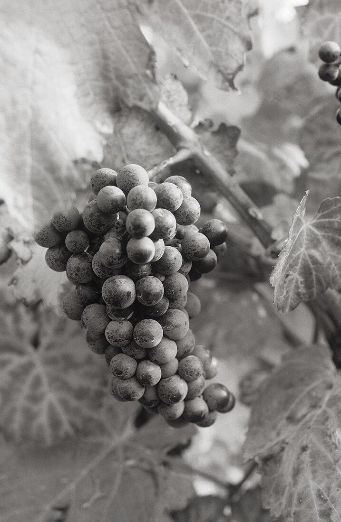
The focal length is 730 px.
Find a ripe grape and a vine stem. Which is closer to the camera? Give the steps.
Ripe grape: at (119, 291), depth ≈ 27.6 cm
Vine stem: at (210, 170), depth ≈ 34.5 cm
Depths: 27.6 < 34.5
Closer to the camera: ripe grape
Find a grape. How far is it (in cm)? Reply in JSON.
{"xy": [97, 219], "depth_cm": 28.6}
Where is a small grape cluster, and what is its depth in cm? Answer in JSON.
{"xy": [141, 290], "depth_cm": 28.1}
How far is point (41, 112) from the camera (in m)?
0.332
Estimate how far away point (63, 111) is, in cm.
33.8
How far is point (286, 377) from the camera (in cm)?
38.8
